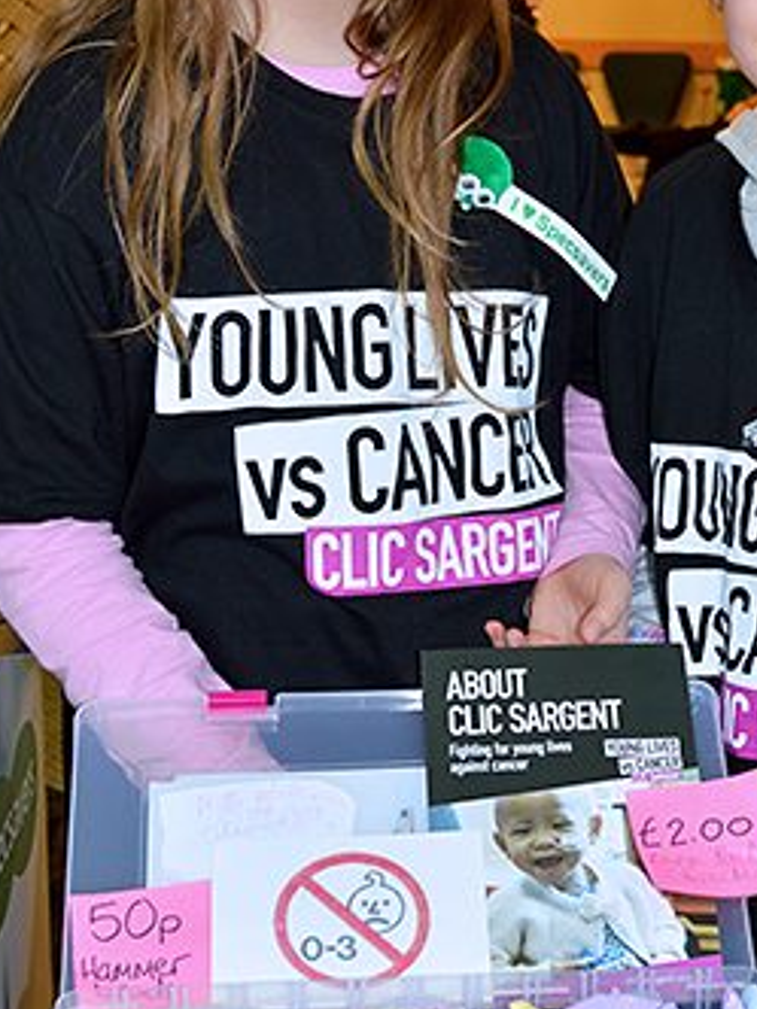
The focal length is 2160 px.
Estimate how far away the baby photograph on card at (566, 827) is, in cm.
120.7
